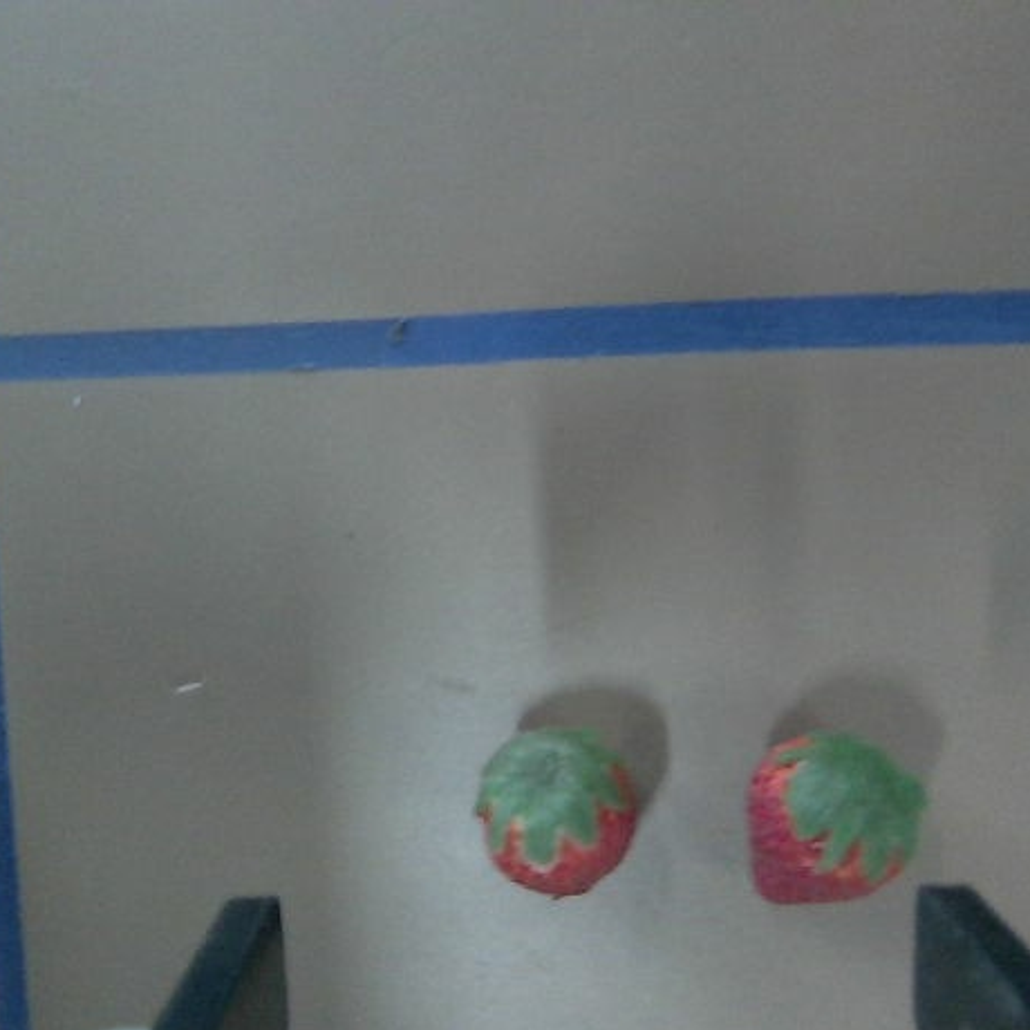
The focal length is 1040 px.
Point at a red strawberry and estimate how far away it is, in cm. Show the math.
Pixel: (836, 811)
Edges: (748, 817), (919, 817)
Span in the image = 919 - 748 = 171 px
Real span ≈ 3.0 cm
Depth = focal length × real span / span in the image = 1040 × 3.0 / 171 = 18.2 cm
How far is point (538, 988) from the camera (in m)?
0.227
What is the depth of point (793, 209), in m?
0.199
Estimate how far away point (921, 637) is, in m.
0.205
